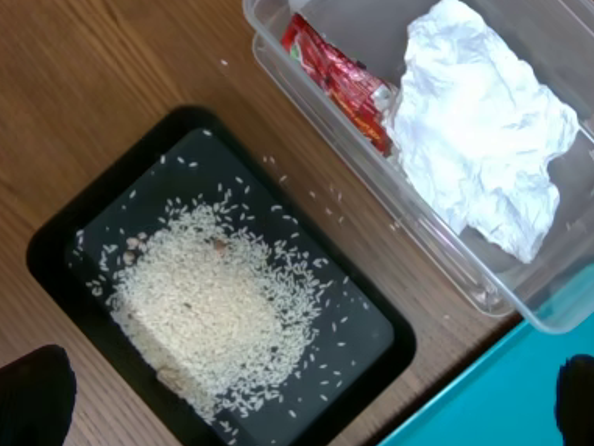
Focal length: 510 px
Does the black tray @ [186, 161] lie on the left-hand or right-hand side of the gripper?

Left.

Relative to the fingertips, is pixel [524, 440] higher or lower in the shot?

Lower.

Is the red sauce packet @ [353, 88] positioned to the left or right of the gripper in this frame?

Right.

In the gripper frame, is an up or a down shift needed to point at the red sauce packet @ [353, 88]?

Down.

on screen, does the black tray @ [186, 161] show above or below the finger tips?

Above.

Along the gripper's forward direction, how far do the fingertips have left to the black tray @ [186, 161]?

About 332 millimetres.

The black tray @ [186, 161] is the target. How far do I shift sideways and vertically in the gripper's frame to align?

114 millimetres left and 92 millimetres down.

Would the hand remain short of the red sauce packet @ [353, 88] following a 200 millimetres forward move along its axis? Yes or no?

Yes.

